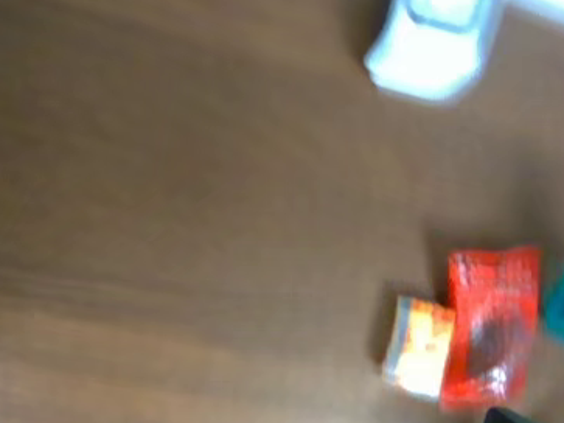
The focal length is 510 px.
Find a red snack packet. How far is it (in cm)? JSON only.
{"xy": [493, 276], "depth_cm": 49.2}
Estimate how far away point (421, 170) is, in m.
0.52
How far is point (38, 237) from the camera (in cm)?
43.8
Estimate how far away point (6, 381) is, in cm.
42.7
